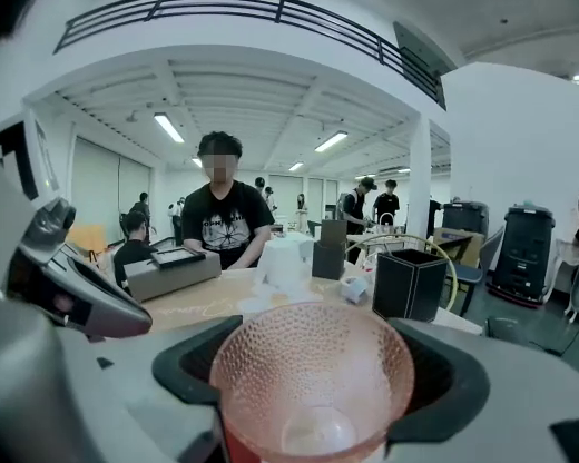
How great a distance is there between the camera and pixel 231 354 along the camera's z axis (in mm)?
81

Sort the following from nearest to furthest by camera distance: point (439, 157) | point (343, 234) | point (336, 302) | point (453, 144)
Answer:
point (336, 302) < point (343, 234) < point (453, 144) < point (439, 157)

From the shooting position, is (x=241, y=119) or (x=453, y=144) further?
(x=241, y=119)

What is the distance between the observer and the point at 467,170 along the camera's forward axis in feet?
5.34

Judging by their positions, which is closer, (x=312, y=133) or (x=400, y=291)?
(x=400, y=291)

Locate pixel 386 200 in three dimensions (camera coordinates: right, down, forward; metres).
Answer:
(1.734, -0.561, 2.680)

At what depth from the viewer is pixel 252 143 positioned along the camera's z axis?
3844 millimetres

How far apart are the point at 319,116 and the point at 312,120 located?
7.44 inches

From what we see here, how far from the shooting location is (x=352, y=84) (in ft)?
4.80

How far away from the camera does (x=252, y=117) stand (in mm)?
2731

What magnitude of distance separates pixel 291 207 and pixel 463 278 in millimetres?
4820

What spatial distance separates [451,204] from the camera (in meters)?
1.50

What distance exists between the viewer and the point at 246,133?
3.35 metres

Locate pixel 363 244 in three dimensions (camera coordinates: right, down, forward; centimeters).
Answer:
(83.2, 14.7, 177.7)

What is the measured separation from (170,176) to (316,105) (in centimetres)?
481.1

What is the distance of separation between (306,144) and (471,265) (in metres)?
3.90

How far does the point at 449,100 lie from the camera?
1.70m
